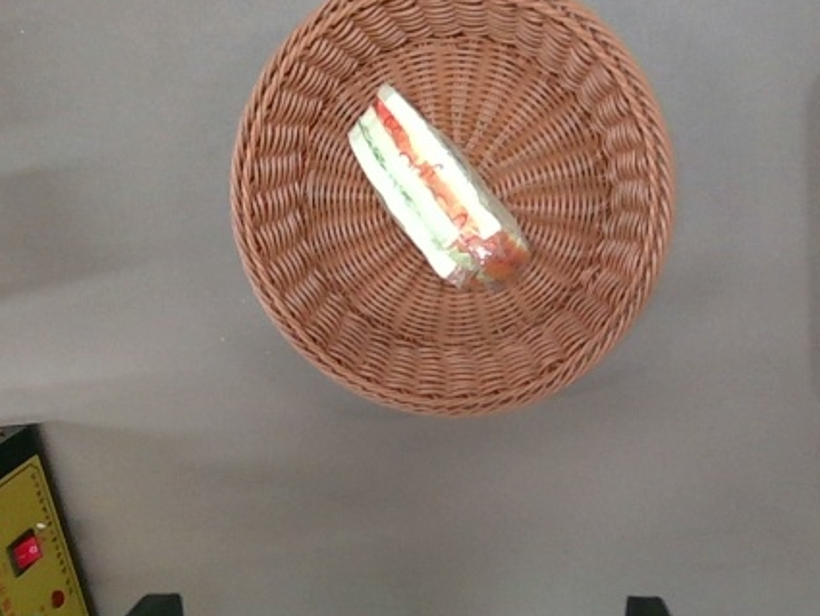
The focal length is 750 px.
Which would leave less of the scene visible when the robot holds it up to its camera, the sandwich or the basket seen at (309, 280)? the basket
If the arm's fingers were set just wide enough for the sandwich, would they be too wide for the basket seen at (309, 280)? no
